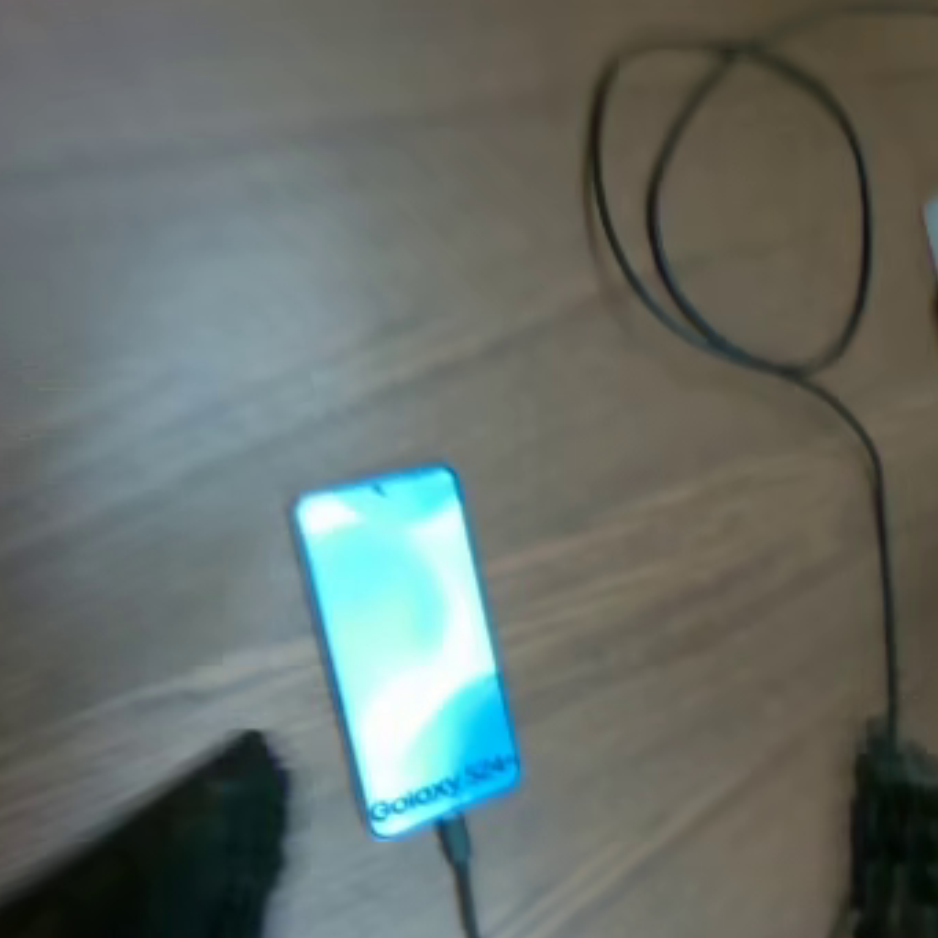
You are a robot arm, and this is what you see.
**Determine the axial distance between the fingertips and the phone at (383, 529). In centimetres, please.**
27.3 cm

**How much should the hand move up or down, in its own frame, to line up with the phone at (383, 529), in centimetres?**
13.2 cm down

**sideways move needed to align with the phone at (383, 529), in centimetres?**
8.6 cm left

